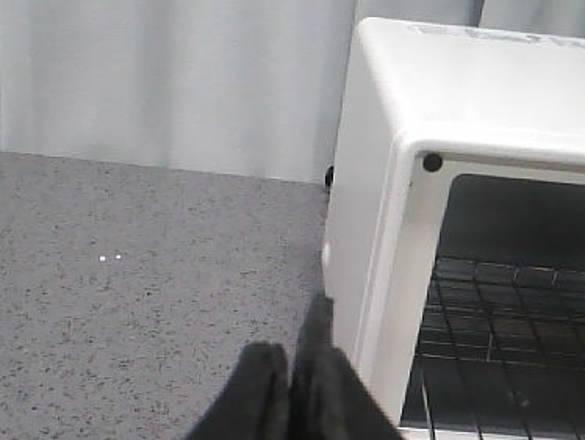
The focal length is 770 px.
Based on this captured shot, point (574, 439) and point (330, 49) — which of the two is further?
point (330, 49)

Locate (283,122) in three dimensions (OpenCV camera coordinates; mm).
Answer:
(-8, -92, 725)

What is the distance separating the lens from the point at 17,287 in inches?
21.09

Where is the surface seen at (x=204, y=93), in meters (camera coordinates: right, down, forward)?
(-0.082, -0.117, 0.710)

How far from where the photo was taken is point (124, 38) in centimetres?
68.3

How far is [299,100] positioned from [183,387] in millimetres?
339

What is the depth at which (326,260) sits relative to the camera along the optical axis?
20.47 inches

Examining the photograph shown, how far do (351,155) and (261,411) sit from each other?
1.166ft

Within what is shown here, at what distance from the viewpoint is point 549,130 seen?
1.017 ft

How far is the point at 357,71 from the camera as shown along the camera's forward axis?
1.469 ft

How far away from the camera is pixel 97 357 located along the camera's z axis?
0.476 metres

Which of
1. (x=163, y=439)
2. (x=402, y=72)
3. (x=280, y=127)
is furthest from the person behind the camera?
(x=280, y=127)

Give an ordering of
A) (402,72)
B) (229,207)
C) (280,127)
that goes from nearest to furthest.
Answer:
(402,72) → (229,207) → (280,127)

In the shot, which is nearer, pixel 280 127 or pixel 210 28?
pixel 210 28

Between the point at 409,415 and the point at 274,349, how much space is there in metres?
0.290

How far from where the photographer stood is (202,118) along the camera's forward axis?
721 millimetres

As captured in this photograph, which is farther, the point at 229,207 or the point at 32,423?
the point at 229,207

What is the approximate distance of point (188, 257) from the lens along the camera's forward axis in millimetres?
596

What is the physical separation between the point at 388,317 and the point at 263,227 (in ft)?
1.057

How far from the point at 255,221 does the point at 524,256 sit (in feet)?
0.787

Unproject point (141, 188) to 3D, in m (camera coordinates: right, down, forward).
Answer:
(-0.136, -0.028, 0.695)

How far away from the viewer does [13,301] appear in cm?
52.0

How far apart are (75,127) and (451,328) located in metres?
0.416
